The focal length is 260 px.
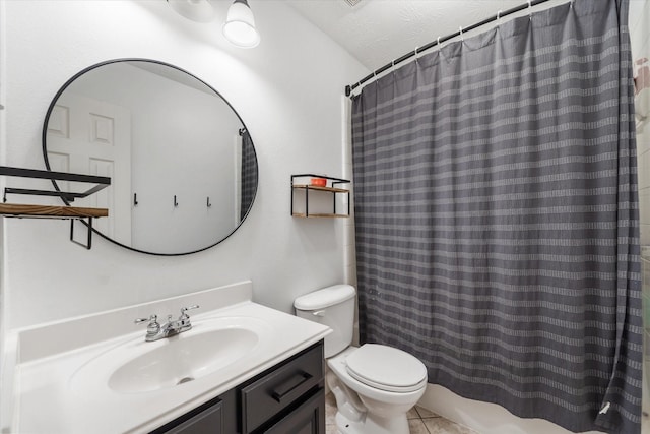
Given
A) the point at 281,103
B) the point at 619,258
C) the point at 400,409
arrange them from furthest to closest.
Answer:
the point at 281,103 → the point at 400,409 → the point at 619,258

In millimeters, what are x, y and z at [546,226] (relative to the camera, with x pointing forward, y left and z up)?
(1147, -994, -41)

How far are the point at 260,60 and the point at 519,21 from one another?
1255 mm

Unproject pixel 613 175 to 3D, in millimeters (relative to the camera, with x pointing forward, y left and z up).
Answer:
(1022, -1153, 166)

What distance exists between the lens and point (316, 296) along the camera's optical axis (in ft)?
4.95

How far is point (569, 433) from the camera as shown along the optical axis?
3.99ft

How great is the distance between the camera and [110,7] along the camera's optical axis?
0.90 metres

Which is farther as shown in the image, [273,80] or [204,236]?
[273,80]

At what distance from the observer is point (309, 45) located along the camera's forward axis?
62.7 inches

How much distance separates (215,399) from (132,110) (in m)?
1.00

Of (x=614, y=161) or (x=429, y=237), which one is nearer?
(x=614, y=161)

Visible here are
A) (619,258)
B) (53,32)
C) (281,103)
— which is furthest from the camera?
(281,103)

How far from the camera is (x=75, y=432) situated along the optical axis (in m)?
0.49

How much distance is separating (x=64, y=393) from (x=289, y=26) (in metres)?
1.80

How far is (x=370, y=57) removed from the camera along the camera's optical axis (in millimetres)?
1927

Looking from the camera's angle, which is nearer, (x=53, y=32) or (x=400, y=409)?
(x=53, y=32)

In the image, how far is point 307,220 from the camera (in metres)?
1.57

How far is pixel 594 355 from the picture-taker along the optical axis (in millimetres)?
1087

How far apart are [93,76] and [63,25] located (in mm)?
153

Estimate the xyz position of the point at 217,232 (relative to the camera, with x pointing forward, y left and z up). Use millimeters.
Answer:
(1157, 484, -69)

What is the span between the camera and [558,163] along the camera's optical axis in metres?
1.12

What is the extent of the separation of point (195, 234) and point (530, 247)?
59.5 inches

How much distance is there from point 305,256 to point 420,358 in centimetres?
91
